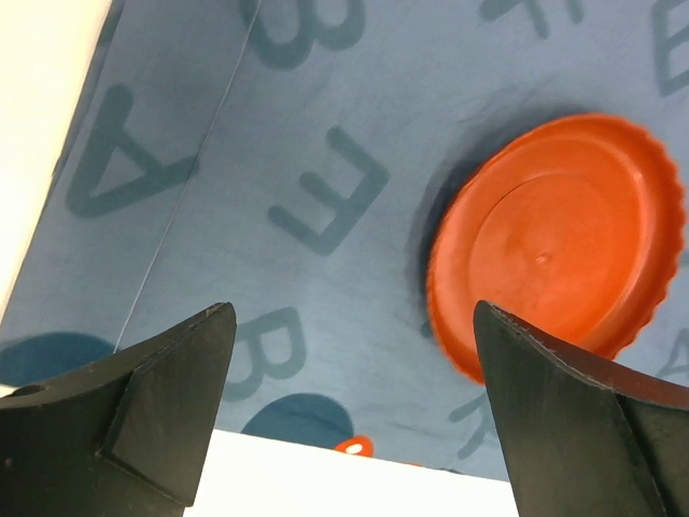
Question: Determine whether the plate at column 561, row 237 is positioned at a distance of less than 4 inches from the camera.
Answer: No

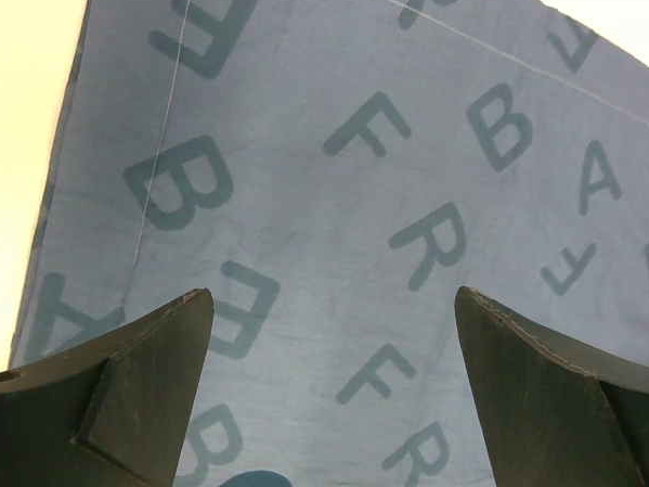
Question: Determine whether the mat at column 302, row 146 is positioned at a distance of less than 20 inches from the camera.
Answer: Yes

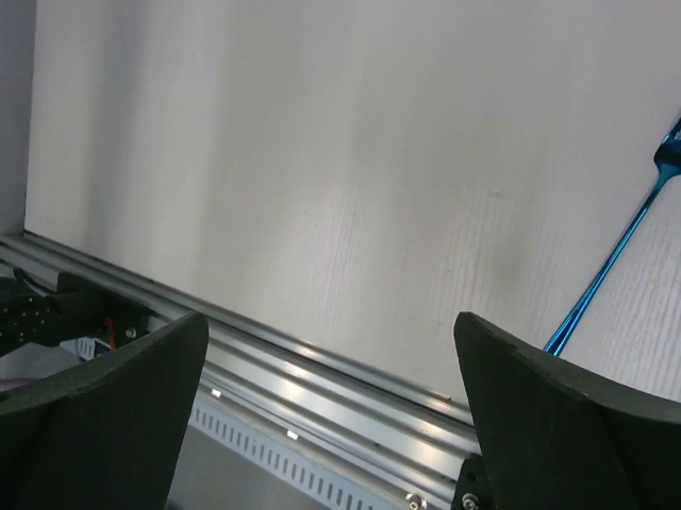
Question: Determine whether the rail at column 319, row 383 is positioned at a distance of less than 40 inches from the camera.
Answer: Yes

